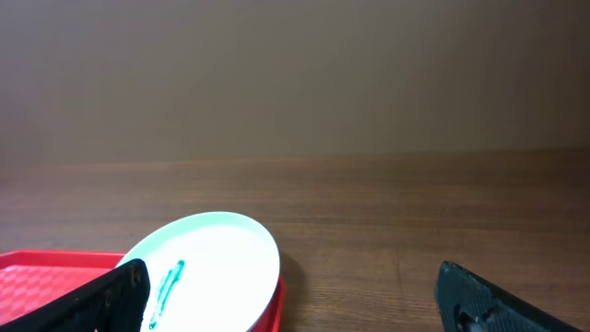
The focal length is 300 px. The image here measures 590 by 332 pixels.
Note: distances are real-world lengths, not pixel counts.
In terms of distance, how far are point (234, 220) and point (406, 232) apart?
0.728 ft

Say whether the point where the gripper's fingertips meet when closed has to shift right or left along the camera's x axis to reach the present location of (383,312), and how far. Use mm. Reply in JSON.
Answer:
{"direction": "right", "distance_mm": 89}

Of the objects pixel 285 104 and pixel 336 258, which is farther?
pixel 285 104

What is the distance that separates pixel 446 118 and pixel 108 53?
671mm

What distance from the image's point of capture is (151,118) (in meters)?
0.635

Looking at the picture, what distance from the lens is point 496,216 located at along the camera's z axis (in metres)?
0.404

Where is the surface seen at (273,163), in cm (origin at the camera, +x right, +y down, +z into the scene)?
(-3.9, -0.2, 62.3)

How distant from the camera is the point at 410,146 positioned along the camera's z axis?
0.603m

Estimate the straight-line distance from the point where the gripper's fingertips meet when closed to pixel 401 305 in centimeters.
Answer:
24.8

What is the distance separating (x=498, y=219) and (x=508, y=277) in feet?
0.358

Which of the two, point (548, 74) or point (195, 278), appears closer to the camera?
point (195, 278)

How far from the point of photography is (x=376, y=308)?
29.3 centimetres

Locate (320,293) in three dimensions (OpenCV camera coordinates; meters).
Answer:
(0.030, 0.136, 0.314)

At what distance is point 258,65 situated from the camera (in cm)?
56.4

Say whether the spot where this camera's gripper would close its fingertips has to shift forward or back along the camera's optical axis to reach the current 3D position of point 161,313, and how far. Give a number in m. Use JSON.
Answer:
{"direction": "forward", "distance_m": 0.198}

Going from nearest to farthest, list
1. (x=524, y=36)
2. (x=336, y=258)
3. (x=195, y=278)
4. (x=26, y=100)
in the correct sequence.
(x=195, y=278), (x=336, y=258), (x=524, y=36), (x=26, y=100)

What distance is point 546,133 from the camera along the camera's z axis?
56.3cm

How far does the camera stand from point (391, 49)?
1.733 feet

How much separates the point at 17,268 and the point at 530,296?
0.598 metres

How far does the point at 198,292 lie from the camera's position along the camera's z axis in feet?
1.014

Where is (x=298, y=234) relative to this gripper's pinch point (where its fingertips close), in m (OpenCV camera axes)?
(0.008, 0.060, 0.311)

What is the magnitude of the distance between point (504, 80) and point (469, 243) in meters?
0.340

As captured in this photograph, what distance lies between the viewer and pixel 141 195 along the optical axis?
54.6cm

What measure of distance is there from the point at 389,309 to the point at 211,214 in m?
0.230

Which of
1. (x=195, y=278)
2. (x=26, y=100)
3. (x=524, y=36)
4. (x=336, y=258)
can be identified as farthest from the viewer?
(x=26, y=100)

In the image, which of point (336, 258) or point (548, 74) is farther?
point (548, 74)

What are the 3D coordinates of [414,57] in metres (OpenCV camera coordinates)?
(0.217, -0.191, 0.530)
